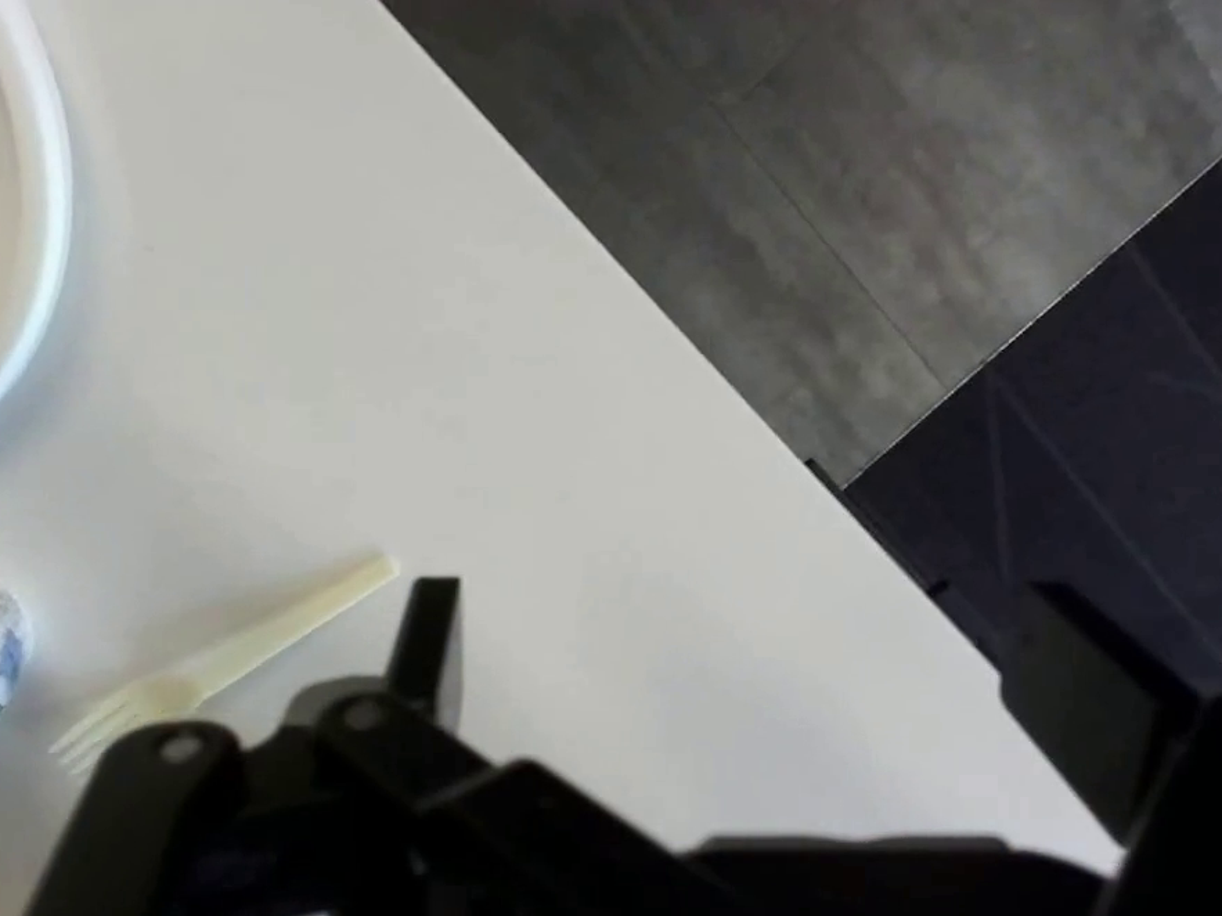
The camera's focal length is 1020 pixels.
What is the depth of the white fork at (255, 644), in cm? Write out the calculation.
Actual size ≈ 16.1 cm
Endpoints: (56, 756), (396, 566)
Size in the image = sqrt((396 - 56)^2 + (756 - 566)^2) = 389 px
Distance from the camera = focal length * actual size / size in the image = 1020 * 16.1 / 389 = 42.2 cm
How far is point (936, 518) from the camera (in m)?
1.343
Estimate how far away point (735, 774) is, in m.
0.439
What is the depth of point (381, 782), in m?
0.103
